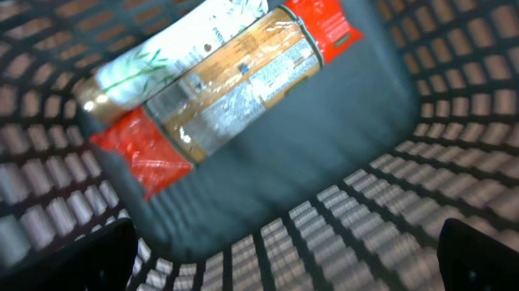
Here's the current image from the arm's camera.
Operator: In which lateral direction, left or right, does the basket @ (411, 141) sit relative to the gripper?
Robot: right
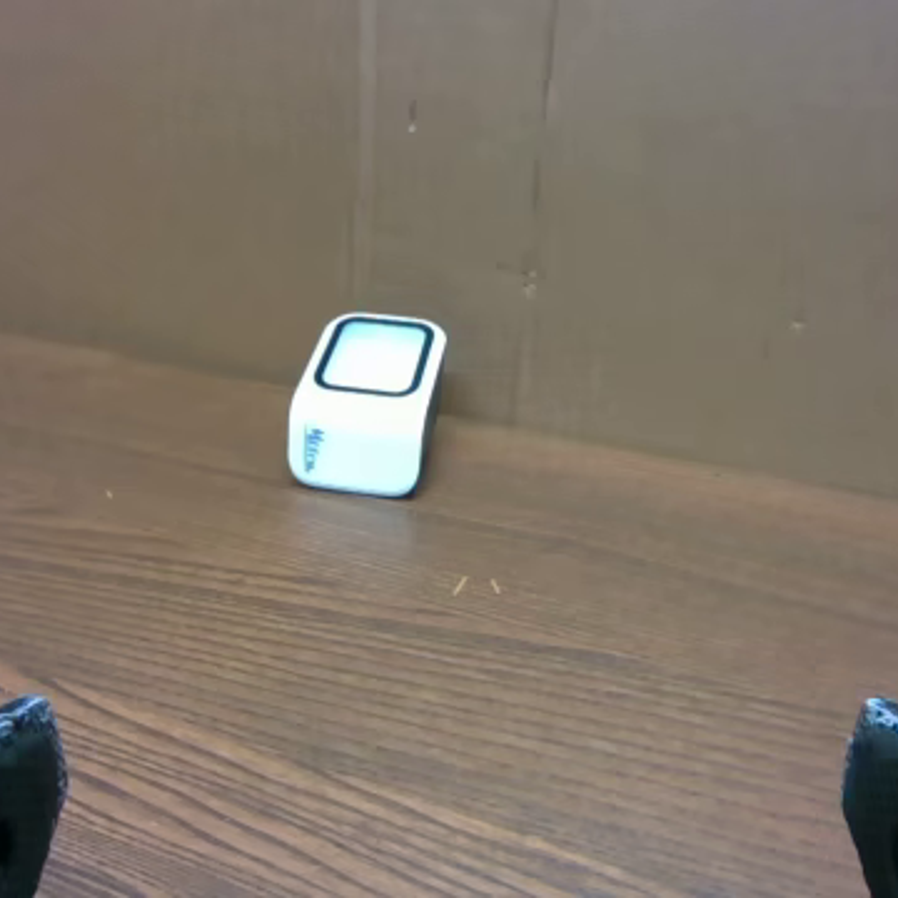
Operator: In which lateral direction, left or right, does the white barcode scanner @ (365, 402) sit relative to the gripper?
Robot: left
